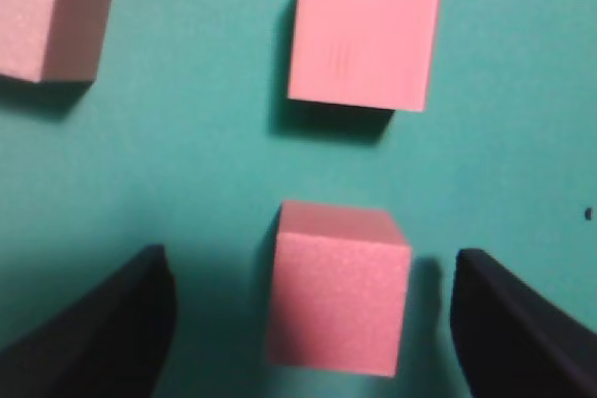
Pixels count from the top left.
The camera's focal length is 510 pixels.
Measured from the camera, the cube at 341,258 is 11 centimetres away.
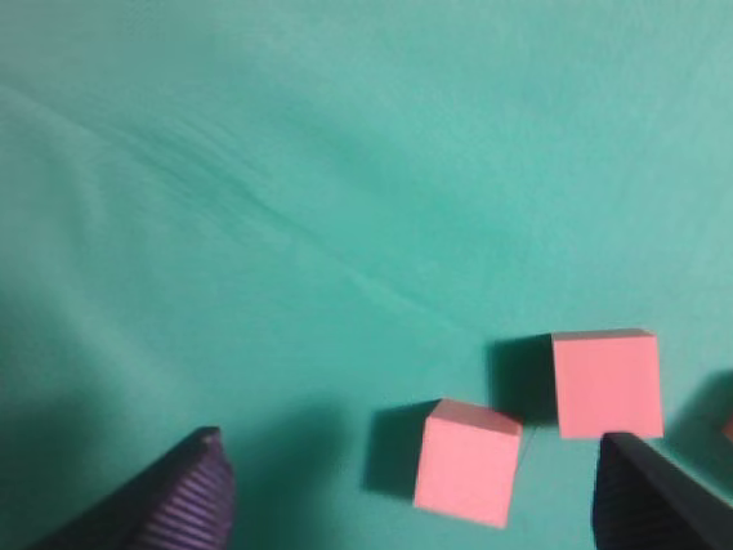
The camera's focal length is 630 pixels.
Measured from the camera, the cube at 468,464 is 20 centimetres away.
